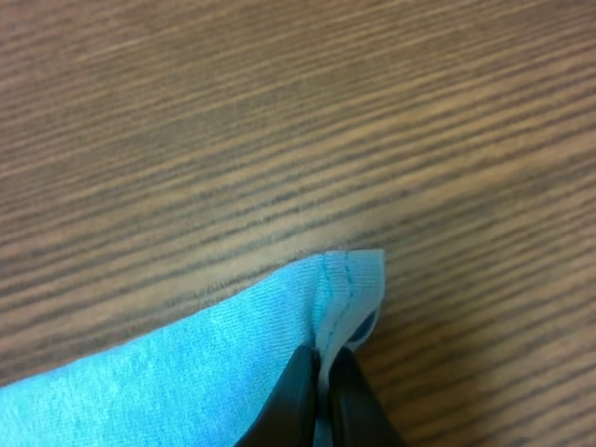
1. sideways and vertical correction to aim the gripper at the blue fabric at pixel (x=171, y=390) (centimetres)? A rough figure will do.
Left by 4 centimeters / down by 1 centimeter
